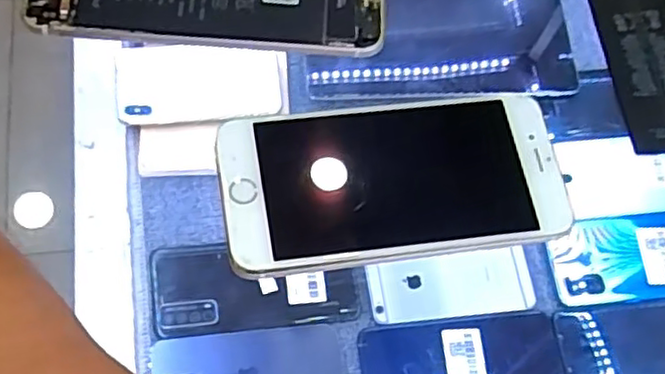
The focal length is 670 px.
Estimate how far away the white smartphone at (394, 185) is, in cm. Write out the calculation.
Edges: (222, 203), (556, 157)
True size parallel to the image plane ≈ 13.3 cm
Size in the image = √((556 - 222)² + (203 - 157)²) = 337 px
Distance from the camera = focal length × true size / size in the image = 670 × 13.3 / 337 = 26.4 cm
